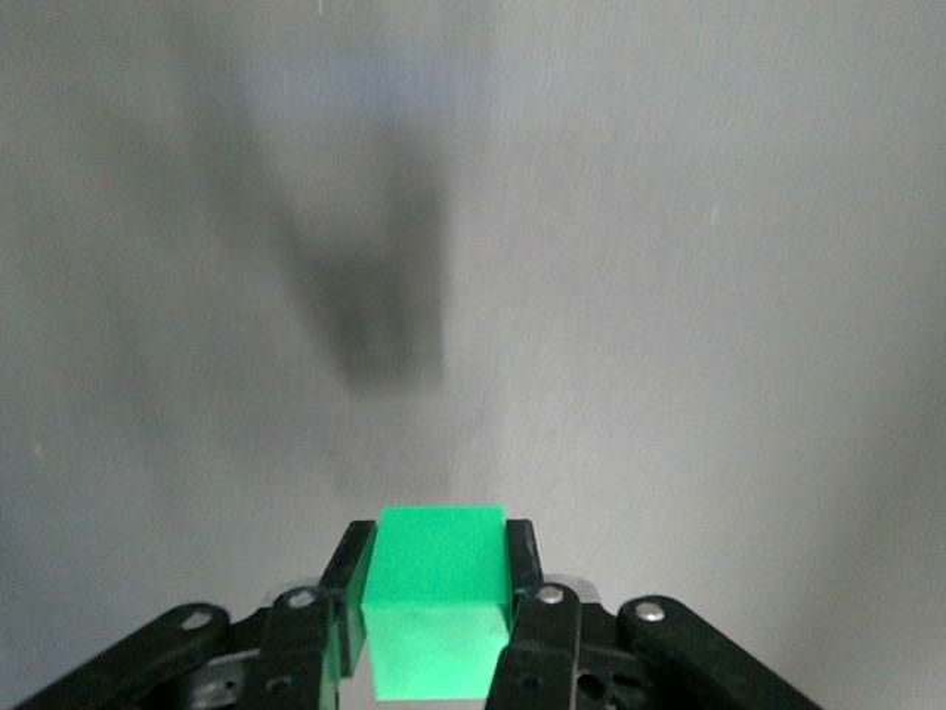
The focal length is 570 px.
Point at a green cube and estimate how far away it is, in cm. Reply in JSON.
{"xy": [435, 605], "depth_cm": 12.8}
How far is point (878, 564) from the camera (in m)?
0.28
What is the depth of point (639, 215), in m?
0.19
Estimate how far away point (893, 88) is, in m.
0.17
